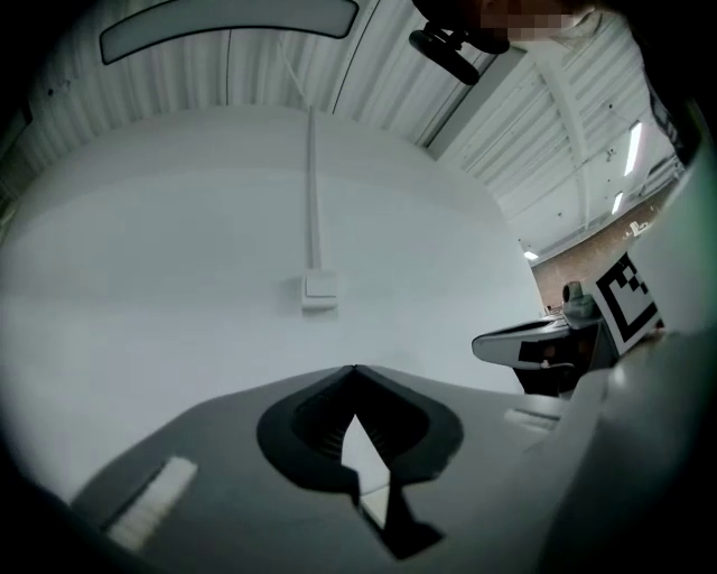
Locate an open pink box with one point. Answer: No open pink box in this image
